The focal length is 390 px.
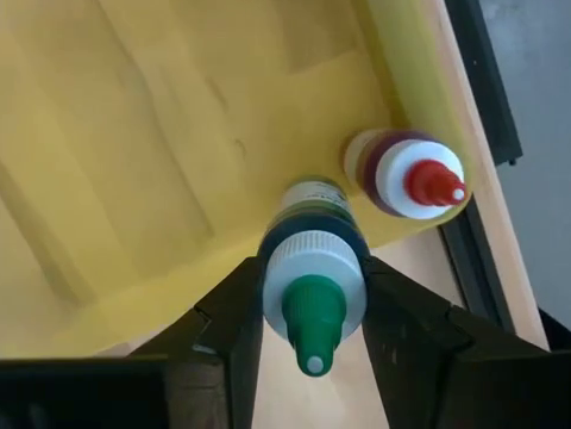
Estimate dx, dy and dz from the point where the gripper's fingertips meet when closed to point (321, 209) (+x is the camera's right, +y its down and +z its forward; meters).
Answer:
(0.002, -0.020, 0.006)

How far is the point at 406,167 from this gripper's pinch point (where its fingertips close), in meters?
0.05

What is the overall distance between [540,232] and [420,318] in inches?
49.13

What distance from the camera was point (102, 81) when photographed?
0.22 metres

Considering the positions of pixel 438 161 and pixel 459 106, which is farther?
pixel 459 106

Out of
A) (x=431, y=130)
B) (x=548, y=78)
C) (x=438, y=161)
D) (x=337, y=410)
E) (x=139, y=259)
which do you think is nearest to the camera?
(x=438, y=161)

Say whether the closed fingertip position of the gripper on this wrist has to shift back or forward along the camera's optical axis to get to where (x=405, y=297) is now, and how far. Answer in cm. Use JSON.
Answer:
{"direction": "back", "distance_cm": 2.7}

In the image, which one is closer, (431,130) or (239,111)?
(431,130)

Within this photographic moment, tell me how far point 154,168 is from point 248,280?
16.5cm

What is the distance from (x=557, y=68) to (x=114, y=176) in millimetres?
1188

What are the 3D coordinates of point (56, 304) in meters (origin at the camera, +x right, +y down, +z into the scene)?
(-0.150, 0.059, 0.250)

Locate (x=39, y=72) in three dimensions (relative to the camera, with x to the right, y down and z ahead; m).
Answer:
(-0.142, -0.082, 0.219)

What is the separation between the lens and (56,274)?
24.6 centimetres

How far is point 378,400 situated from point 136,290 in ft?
0.59

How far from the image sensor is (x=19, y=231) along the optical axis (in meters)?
0.24

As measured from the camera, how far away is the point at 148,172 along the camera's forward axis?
23.1 centimetres

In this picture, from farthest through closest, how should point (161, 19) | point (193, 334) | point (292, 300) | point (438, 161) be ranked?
point (161, 19) > point (438, 161) > point (292, 300) > point (193, 334)

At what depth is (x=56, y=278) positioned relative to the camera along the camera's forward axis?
0.807ft

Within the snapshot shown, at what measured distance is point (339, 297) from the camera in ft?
0.30

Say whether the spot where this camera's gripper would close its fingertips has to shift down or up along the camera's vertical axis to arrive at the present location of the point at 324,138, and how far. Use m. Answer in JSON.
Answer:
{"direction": "up", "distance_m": 0.062}

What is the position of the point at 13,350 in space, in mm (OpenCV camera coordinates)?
(-184, 92, 258)

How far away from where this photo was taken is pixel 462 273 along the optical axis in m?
0.23

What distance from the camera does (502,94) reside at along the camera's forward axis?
1.771 ft

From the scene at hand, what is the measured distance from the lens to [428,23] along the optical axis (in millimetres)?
169

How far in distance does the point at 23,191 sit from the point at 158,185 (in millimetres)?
85

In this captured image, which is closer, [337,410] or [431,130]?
[431,130]

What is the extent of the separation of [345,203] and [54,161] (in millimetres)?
187
